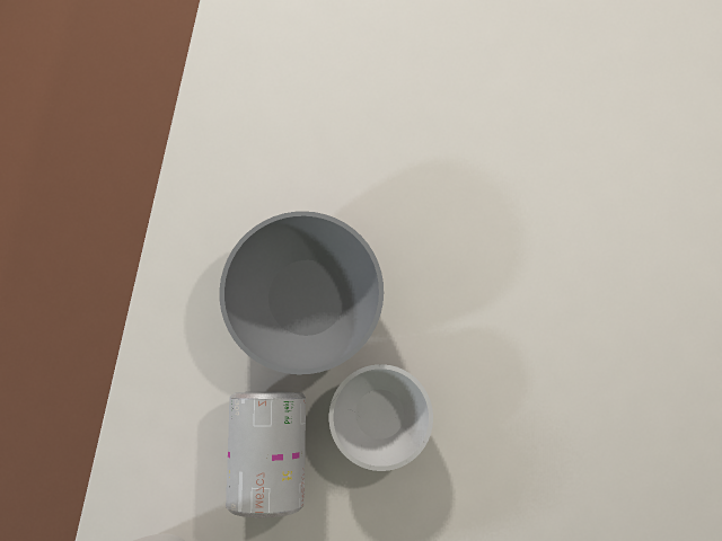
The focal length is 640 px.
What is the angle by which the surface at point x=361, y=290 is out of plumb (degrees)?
41
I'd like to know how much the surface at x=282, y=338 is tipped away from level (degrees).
42
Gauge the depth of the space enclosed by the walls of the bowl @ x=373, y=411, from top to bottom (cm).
3.9
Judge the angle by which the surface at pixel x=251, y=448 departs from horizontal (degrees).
15
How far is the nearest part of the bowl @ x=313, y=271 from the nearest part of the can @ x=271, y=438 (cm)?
1.9
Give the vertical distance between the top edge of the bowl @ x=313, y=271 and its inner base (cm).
5.5
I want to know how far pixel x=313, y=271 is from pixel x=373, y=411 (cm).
16.0
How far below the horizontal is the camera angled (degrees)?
81
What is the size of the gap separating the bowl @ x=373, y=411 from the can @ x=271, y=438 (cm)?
2.3
